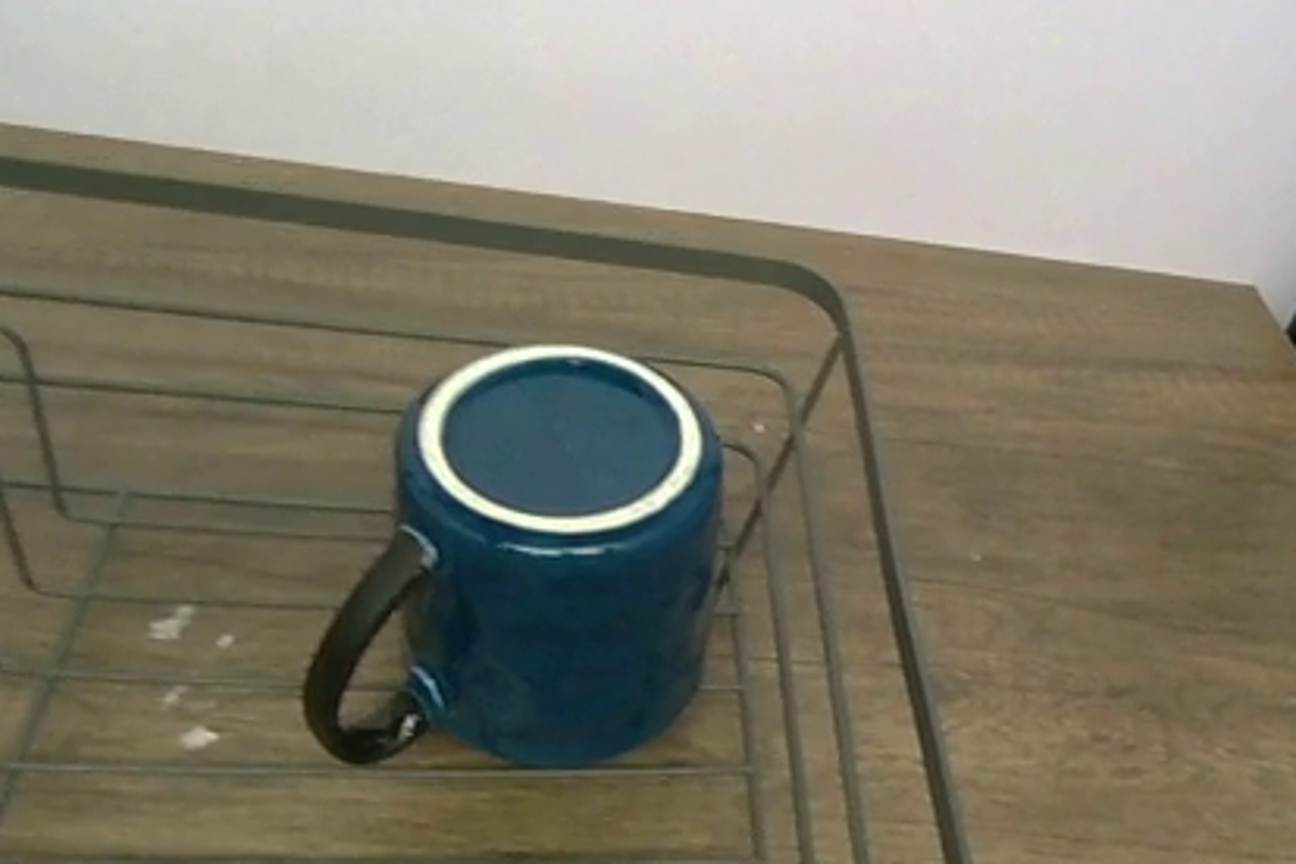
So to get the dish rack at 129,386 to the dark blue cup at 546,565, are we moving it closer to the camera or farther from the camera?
closer

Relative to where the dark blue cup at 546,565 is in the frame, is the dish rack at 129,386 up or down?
up

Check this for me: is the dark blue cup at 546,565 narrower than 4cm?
nope

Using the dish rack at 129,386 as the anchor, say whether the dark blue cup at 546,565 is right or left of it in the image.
right

